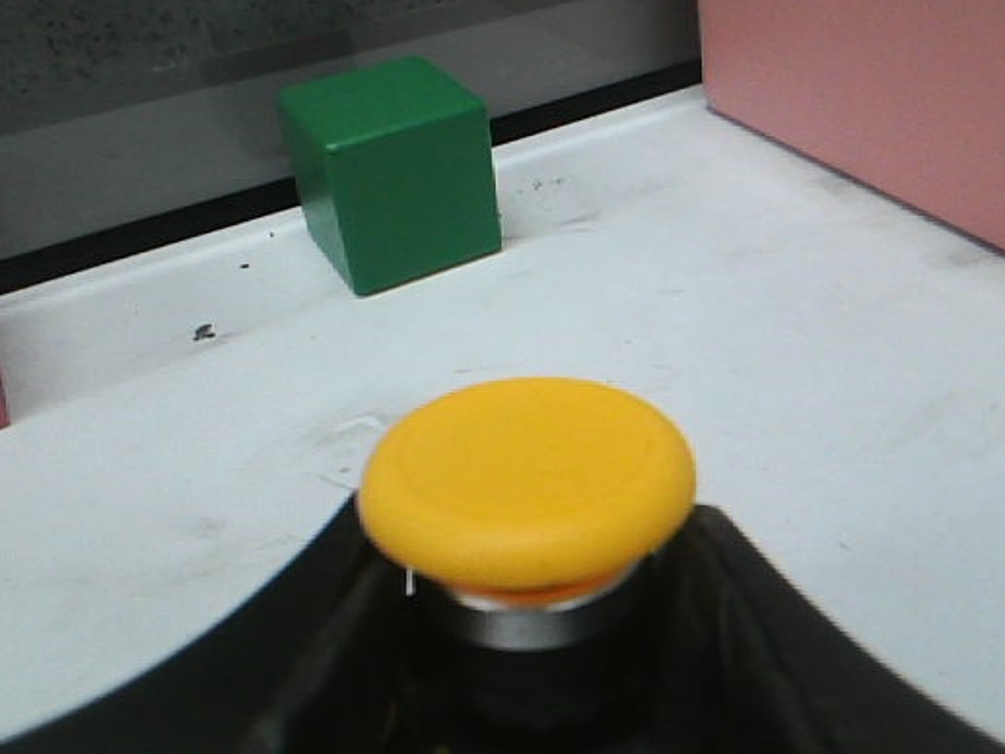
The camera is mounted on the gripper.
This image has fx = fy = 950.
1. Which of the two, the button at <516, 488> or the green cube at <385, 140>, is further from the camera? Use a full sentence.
When the button at <516, 488> and the green cube at <385, 140> are compared by camera distance, the farther is the green cube.
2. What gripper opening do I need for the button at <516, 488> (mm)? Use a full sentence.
The true width of the button at <516, 488> is 36 millimetres.
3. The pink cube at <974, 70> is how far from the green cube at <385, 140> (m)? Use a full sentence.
Between the green cube at <385, 140> and the pink cube at <974, 70>, the distance is 0.157 metres.
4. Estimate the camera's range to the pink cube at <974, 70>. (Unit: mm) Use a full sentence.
In this image, the depth of the pink cube at <974, 70> is roughly 252 millimetres.
